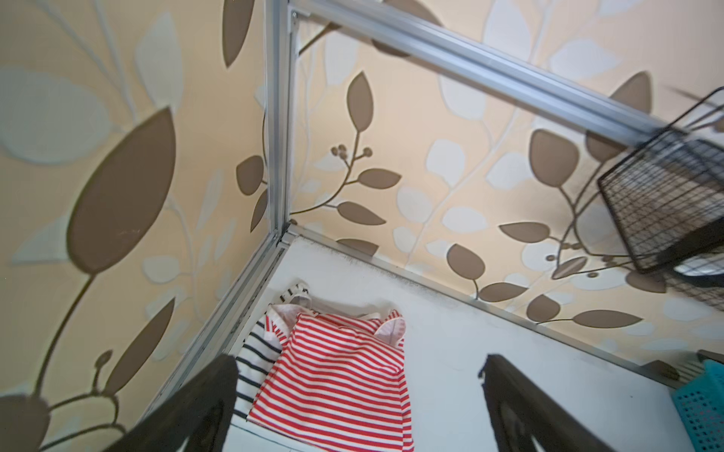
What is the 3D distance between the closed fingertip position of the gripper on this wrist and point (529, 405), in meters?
0.05

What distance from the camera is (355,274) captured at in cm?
56.5

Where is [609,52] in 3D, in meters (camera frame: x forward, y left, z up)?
(0.290, -0.285, 0.186)

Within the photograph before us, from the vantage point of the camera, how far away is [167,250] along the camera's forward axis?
0.30 meters

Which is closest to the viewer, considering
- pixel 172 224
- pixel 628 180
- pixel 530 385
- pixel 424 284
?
pixel 530 385

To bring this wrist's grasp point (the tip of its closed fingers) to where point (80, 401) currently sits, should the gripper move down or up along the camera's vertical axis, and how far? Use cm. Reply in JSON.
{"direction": "down", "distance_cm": 11.6}

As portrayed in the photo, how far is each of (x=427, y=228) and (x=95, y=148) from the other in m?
0.48

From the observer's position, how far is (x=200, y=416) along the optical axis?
0.242 feet

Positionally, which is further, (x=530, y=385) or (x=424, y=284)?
(x=424, y=284)

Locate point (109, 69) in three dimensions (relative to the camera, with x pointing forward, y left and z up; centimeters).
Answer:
(17.3, 17.3, 10.0)

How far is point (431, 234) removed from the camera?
532mm

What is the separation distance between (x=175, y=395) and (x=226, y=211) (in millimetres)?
360

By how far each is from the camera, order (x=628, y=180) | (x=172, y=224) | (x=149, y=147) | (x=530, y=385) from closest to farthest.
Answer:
(x=530, y=385) → (x=149, y=147) → (x=172, y=224) → (x=628, y=180)

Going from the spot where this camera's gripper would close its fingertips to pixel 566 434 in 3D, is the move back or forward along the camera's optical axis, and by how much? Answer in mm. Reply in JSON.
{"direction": "back", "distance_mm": 34}

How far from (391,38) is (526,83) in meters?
0.18

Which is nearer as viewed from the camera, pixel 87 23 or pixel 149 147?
pixel 87 23

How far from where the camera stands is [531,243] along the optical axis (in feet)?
1.57

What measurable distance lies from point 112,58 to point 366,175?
0.36m

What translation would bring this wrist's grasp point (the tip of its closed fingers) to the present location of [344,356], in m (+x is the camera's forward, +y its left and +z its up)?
(0.308, 0.026, -0.145)

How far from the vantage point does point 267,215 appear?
561mm

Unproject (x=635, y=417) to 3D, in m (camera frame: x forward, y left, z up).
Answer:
(0.518, -0.563, -0.370)

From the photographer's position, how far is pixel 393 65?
35.7cm

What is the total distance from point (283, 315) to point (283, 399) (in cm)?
12.0

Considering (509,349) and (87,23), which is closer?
(87,23)

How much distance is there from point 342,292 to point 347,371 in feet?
0.53

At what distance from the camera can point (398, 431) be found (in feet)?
1.24

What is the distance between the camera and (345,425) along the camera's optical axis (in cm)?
36.3
